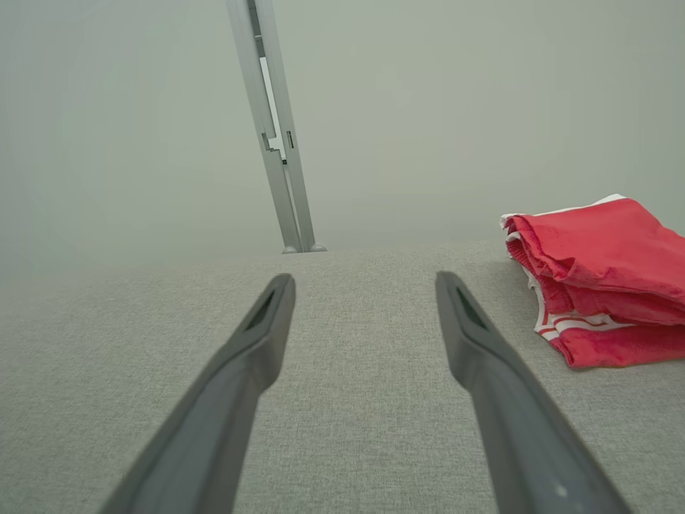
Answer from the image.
Q: distance between point (75, 305) and the garment at (623, 285)? 57.3 cm
I want to know how far the garment at (623, 285) is from the camera. 23.2 cm
How much distance lies between point (332, 73) and point (242, 434), point to point? 71.8 cm
In terms of depth, which comes first from the camera: point (75, 305) or point (438, 54)? point (75, 305)
Point (626, 206) vs point (242, 434), which is nearer the lens? point (242, 434)
Not the pixel distance, the real one: how far is point (438, 54) from point (105, 284)? 67.0 cm
